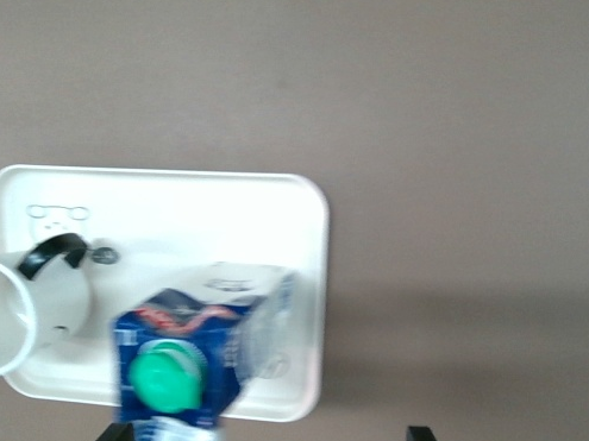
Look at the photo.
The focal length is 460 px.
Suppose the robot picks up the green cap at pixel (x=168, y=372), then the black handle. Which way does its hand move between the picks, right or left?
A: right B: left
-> B
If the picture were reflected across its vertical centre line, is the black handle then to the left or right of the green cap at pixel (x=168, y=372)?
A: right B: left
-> A
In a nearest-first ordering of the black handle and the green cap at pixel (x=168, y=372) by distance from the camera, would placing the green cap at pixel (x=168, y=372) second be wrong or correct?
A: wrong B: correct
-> A
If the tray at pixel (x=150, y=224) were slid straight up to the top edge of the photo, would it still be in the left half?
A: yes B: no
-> A
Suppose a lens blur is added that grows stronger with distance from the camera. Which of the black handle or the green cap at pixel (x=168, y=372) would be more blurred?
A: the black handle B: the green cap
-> A
